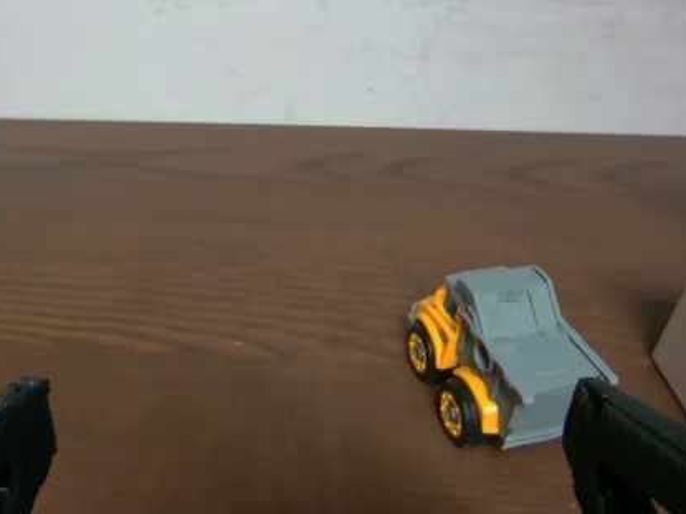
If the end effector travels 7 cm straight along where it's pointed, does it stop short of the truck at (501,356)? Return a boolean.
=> true
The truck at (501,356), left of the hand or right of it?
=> Compared with the jaws, the truck at (501,356) is off to the right.
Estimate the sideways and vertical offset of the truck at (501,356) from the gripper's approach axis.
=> The sideways and vertical offset from the gripper's axis to the truck at (501,356) is 9.1 cm to the right and 9.1 cm down.
